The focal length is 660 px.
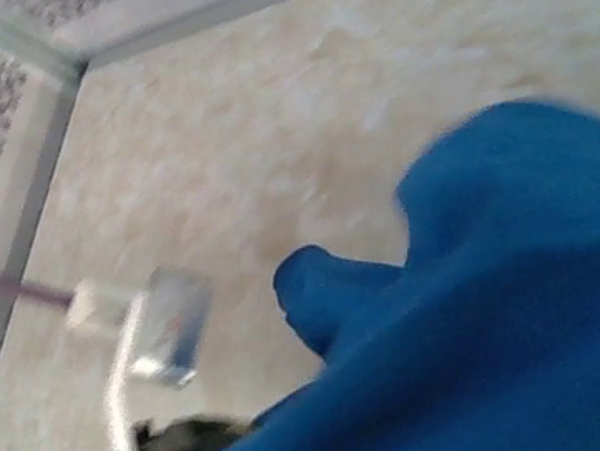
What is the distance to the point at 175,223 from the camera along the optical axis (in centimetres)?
51.5

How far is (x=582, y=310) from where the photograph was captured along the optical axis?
0.086 m

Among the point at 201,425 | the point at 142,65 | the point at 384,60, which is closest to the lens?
the point at 201,425

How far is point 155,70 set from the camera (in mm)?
617

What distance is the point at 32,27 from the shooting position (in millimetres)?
716

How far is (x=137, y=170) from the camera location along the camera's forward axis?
0.578 m

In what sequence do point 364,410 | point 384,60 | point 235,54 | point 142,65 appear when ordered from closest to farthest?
point 364,410 → point 384,60 → point 235,54 → point 142,65

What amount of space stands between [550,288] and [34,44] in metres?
0.758

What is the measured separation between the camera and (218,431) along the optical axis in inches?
10.07

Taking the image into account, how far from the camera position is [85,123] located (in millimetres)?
676

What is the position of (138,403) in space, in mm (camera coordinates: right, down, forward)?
(-119, 131, 470)

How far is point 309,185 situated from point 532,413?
1.163 feet

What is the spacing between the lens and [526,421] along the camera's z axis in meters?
0.084

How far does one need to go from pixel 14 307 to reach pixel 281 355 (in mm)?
373

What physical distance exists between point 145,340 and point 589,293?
0.597 ft

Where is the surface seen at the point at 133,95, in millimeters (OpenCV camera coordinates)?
(-162, -126, 628)

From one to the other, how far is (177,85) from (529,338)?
53.3 cm

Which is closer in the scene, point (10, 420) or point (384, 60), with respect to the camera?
point (384, 60)

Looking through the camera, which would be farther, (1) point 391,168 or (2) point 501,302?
(1) point 391,168

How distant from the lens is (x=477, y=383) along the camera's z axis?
0.285 ft

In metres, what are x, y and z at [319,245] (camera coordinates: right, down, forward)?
(0.012, 0.013, 0.412)

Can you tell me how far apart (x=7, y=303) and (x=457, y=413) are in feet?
2.201

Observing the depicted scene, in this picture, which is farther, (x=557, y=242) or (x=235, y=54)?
(x=235, y=54)
